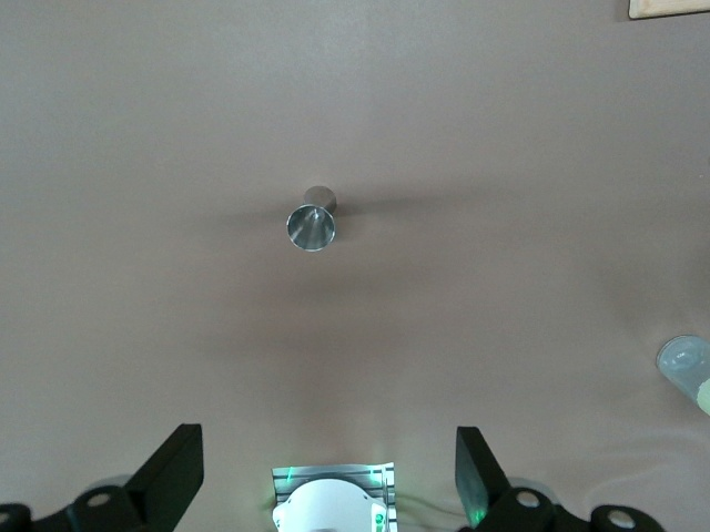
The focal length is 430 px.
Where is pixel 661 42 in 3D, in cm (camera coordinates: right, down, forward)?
(33.5, -25.3, 47.2)

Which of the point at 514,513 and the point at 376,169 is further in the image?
the point at 376,169

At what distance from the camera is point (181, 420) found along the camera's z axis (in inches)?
25.83

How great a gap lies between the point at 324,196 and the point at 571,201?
309 millimetres

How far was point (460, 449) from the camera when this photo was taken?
0.459 feet

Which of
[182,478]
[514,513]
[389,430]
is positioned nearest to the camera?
[514,513]

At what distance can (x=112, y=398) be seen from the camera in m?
0.640

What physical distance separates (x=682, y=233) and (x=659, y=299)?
96 mm

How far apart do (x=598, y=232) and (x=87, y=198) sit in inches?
25.59

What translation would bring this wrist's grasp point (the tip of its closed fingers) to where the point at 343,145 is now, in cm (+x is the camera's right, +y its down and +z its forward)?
(-0.8, -21.1, 34.6)

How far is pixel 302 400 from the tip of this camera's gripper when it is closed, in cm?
50.4

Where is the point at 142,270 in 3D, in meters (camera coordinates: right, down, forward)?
(-0.287, 0.000, 0.567)

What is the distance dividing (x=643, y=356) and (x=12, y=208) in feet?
2.883

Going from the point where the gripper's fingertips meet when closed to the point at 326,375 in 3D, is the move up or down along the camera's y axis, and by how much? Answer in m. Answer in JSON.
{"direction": "down", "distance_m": 0.091}

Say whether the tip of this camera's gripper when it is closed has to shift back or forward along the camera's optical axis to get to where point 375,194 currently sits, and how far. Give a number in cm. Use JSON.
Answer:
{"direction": "forward", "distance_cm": 36.8}

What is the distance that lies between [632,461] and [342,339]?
1.715ft

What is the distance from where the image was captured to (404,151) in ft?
1.686

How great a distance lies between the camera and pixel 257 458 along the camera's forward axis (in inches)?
26.93

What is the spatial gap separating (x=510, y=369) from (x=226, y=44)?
562 mm

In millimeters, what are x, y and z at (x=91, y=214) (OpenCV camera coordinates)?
(-337, -71, 538)

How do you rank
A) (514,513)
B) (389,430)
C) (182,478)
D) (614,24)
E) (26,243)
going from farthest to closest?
(389,430) > (26,243) > (614,24) > (182,478) > (514,513)

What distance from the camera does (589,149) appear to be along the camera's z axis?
1.684 feet

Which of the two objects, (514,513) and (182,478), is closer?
(514,513)

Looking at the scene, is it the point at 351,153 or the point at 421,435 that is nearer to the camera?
the point at 351,153

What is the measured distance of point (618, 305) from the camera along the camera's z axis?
0.591m

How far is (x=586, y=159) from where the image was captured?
20.38 inches

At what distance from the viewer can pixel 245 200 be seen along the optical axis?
534mm
